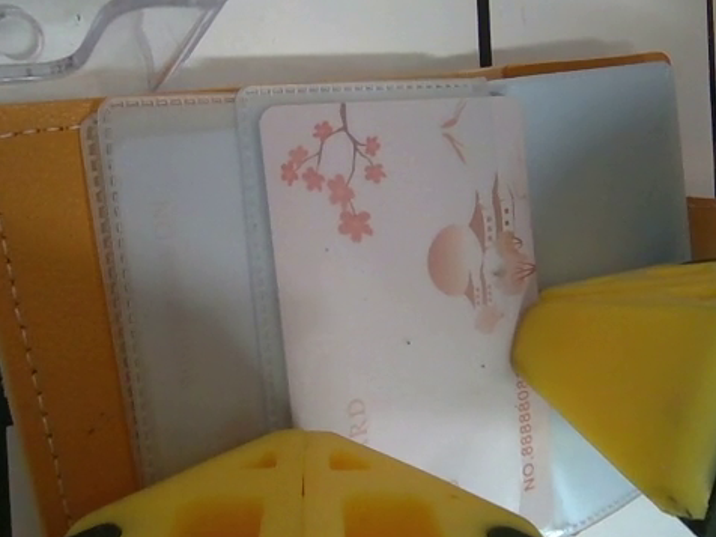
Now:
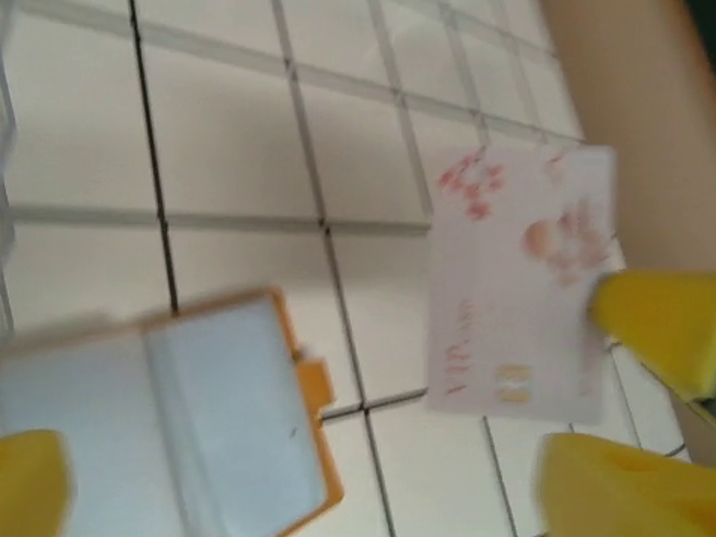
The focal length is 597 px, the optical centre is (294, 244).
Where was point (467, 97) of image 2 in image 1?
out of view
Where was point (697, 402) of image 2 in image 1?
moved
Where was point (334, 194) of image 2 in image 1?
out of view
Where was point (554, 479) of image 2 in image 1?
on the gripper
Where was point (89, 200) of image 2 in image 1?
out of view
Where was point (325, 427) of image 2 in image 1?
hidden
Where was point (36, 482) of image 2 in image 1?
on the gripper
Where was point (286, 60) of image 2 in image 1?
out of view
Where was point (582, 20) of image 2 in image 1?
out of view
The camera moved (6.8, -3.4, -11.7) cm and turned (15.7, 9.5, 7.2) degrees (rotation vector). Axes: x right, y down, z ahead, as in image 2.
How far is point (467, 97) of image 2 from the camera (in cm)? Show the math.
Match in image 1: out of view, so can't triangulate
Depth by eye ≈ 48.1 cm
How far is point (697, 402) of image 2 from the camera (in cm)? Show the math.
Match in image 1: it moved, so can't triangulate
Depth by eye ≈ 15.3 cm
